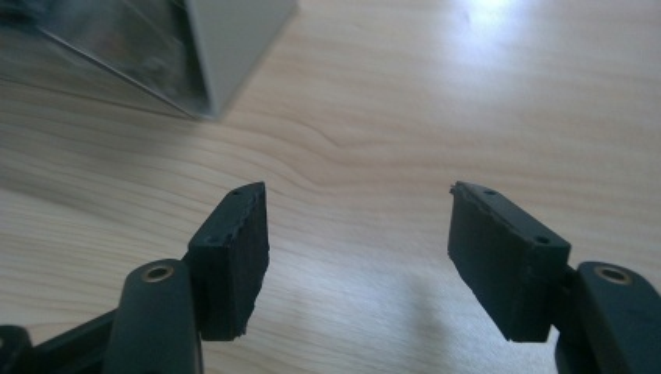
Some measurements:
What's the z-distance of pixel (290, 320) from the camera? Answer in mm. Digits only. 129
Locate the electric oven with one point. not visible
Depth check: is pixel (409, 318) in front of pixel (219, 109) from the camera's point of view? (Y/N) Y
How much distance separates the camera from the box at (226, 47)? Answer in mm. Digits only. 180
